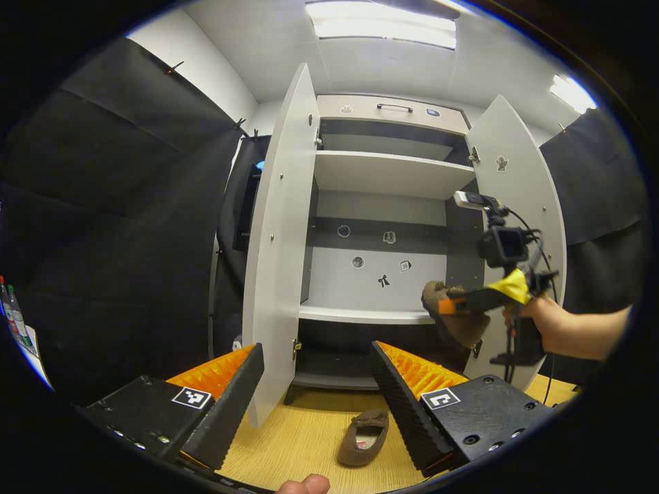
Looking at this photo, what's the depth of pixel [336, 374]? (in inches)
21.4 inches
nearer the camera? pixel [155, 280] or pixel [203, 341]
pixel [155, 280]
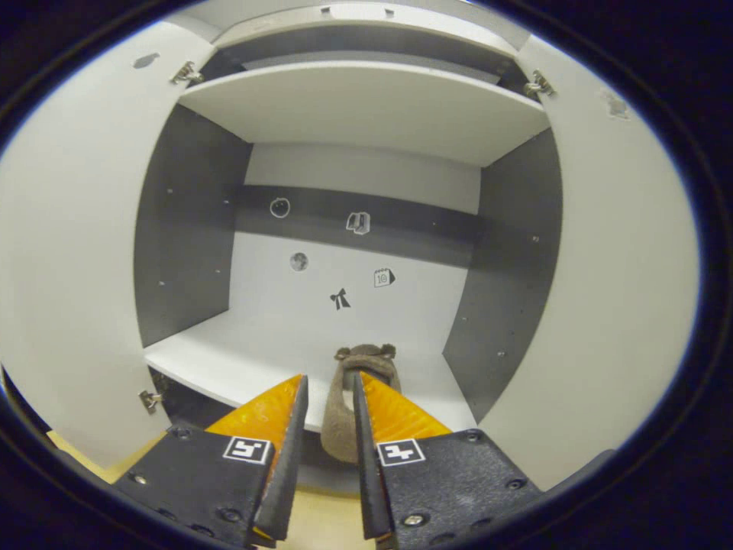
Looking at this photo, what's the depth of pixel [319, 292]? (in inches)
18.8 inches
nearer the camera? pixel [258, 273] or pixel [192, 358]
pixel [192, 358]
